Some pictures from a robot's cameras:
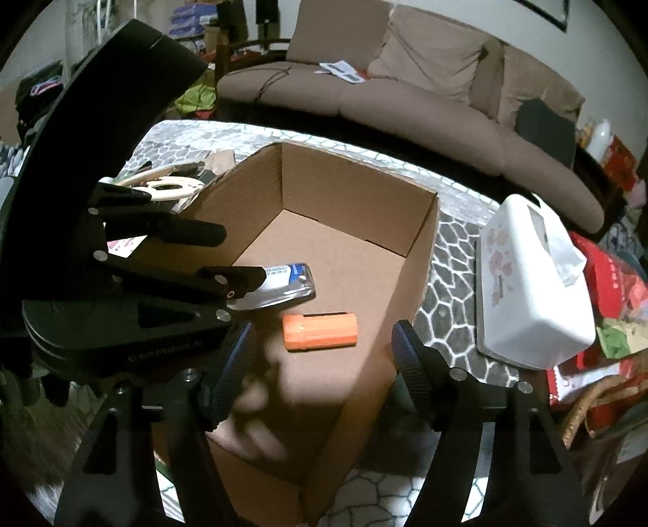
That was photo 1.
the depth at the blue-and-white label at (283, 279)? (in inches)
8.1 inches.
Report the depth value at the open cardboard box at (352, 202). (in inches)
9.6 inches.
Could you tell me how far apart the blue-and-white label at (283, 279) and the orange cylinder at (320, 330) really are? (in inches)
2.1 inches.
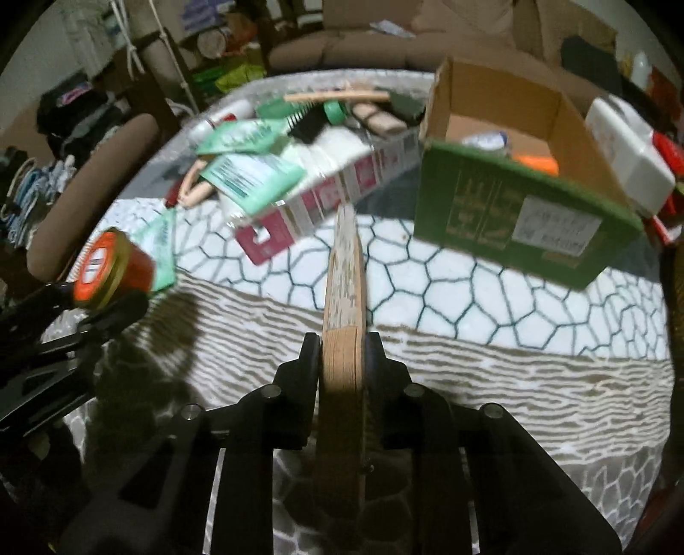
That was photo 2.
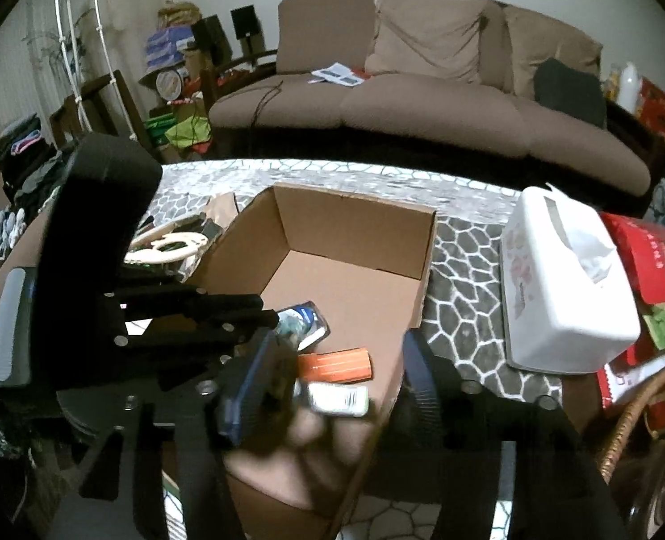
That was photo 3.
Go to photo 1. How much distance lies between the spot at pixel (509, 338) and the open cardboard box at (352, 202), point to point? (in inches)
7.7 inches.
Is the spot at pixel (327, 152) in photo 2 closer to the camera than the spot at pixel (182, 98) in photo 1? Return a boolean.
True
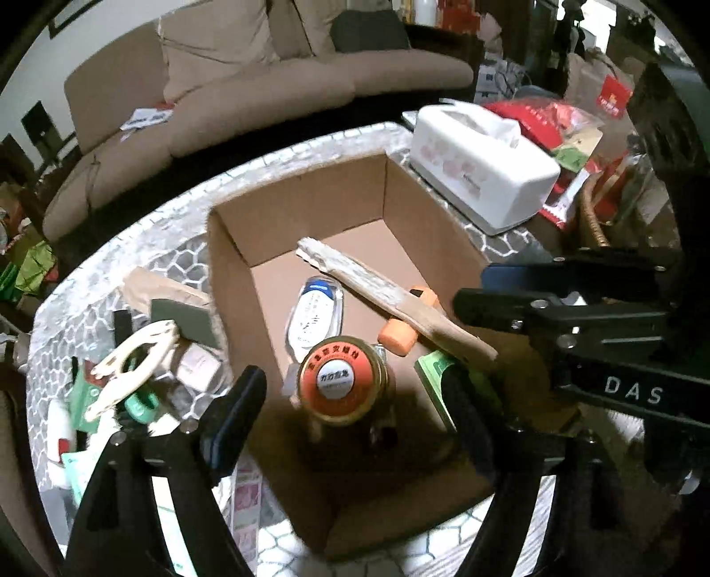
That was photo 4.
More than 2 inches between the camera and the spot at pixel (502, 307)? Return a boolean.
True
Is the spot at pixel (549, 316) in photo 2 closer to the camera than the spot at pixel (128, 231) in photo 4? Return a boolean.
True
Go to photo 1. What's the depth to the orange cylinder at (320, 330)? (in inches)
7.1 inches.
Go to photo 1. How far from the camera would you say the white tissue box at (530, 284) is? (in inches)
5.7 inches.
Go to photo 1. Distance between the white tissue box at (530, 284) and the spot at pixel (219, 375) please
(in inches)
8.4 inches.
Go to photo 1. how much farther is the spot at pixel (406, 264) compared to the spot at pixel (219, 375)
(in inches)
6.4 inches.
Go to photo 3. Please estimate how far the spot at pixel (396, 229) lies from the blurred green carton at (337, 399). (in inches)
5.9 inches.
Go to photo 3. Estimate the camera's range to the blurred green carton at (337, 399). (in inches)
7.1 inches.
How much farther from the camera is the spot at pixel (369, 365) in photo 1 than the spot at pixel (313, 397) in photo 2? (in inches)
3.6 inches.
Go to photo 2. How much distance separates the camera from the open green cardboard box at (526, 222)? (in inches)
5.3 inches.
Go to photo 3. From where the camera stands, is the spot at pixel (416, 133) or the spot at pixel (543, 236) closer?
The spot at pixel (543, 236).
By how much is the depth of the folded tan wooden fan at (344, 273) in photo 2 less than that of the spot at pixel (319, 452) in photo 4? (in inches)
1.2 inches.
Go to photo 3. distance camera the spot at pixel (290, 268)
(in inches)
12.1 inches.
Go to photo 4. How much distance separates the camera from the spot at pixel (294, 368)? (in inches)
8.4 inches.
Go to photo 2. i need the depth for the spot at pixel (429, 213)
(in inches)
6.8 inches.
